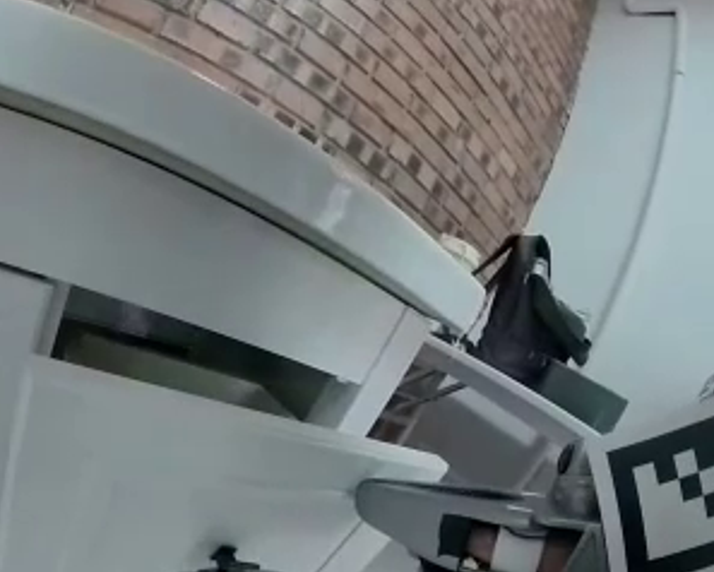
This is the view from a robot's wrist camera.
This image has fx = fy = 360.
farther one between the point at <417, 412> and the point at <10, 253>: The point at <417, 412>.
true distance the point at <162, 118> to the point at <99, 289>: 0.11 m.
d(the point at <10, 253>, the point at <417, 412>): 1.15 m.
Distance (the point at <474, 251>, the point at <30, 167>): 0.74 m.
